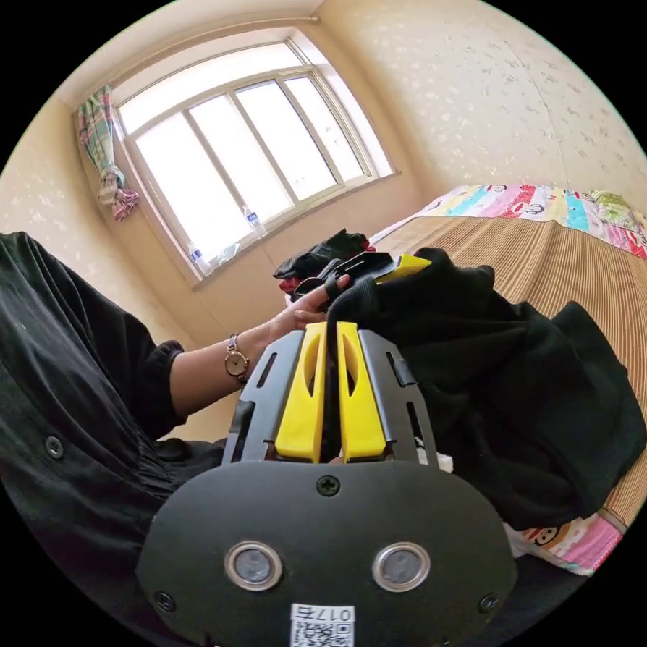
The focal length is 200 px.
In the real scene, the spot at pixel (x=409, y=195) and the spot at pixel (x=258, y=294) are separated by 1.5 m, point to point.
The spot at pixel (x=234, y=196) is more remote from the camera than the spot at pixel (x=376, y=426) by 1.2 m.
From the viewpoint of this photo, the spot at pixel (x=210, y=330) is 1.4 m away.
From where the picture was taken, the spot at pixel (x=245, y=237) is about 1.4 m away.
